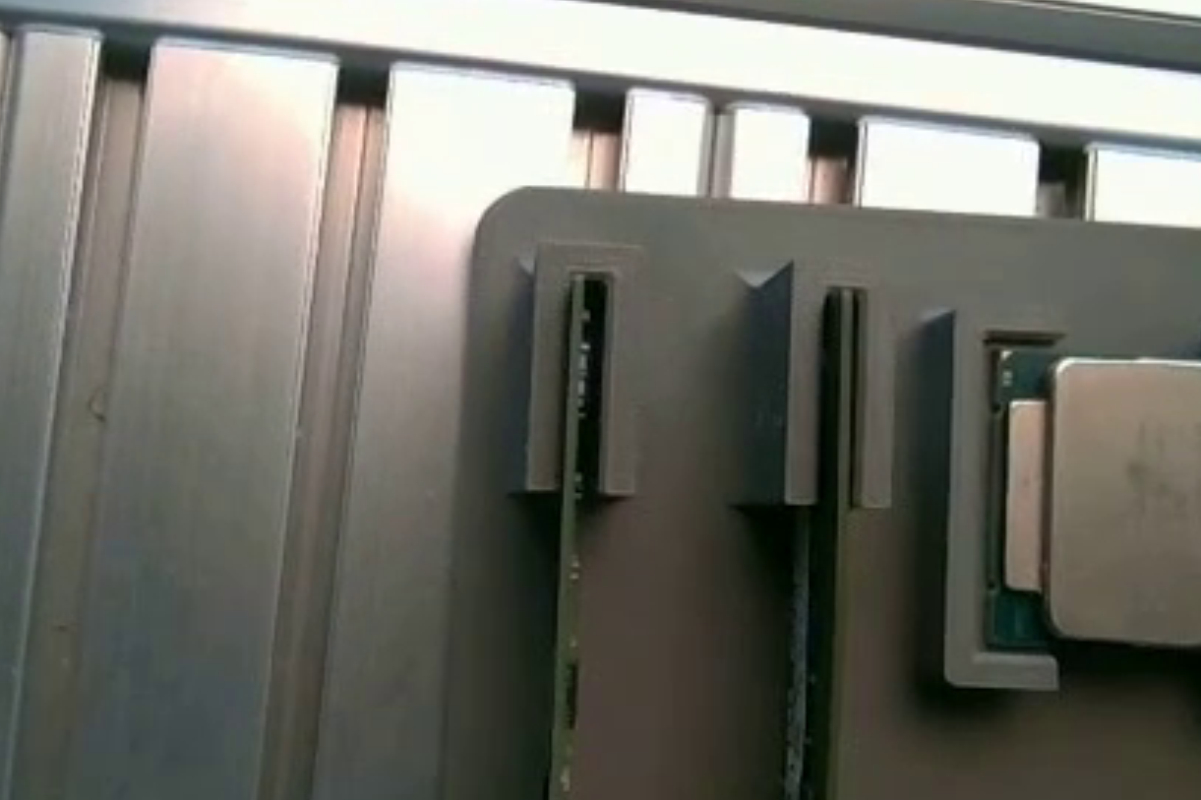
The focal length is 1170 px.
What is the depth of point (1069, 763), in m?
0.184
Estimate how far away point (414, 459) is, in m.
0.190
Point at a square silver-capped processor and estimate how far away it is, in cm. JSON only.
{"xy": [1172, 453], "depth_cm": 17.3}
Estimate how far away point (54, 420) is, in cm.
19.0
